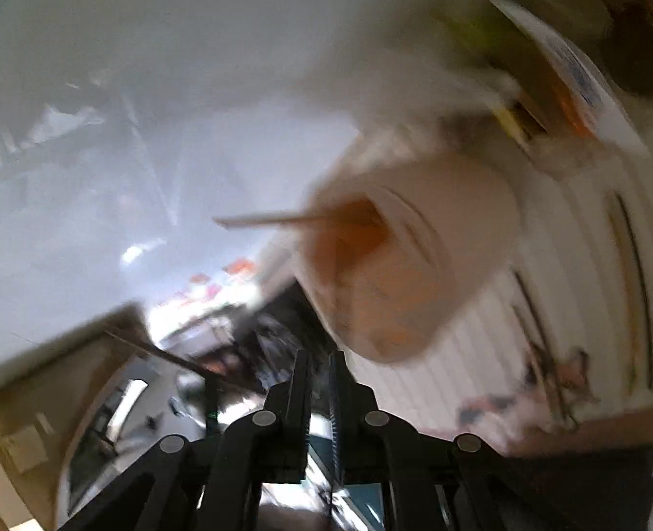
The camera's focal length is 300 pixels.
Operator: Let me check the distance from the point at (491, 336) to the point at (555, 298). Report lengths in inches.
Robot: 3.9 in
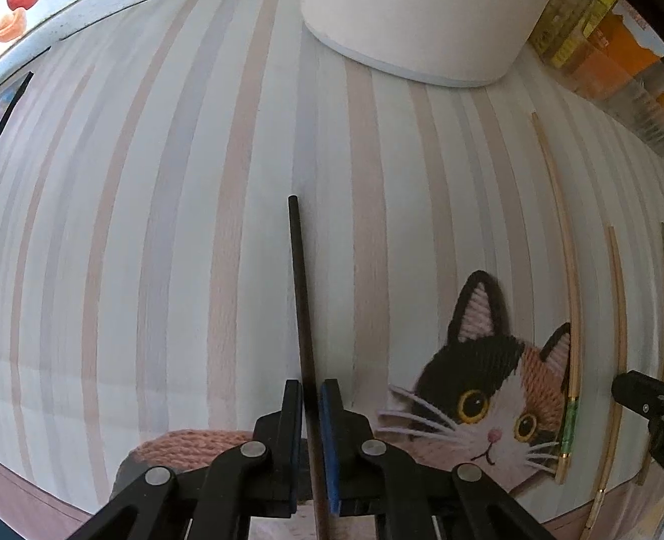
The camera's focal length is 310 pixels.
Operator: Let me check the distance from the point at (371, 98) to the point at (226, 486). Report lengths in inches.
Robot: 6.6 in
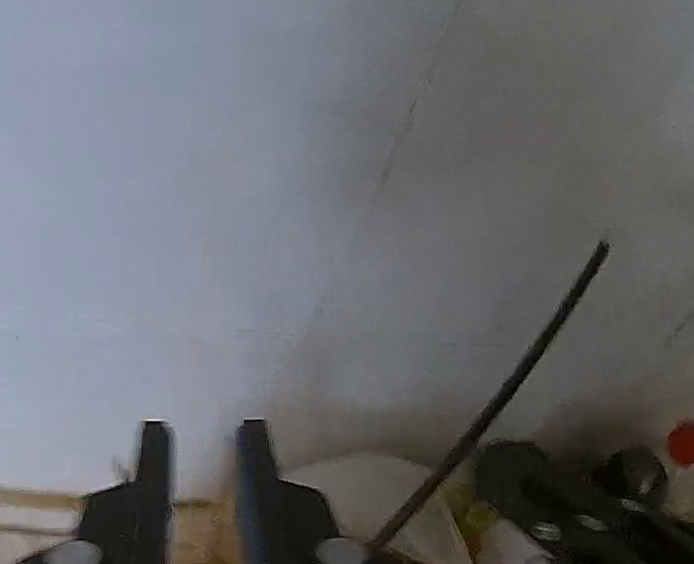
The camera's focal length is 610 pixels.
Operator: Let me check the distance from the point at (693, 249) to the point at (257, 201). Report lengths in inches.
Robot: 8.6 in
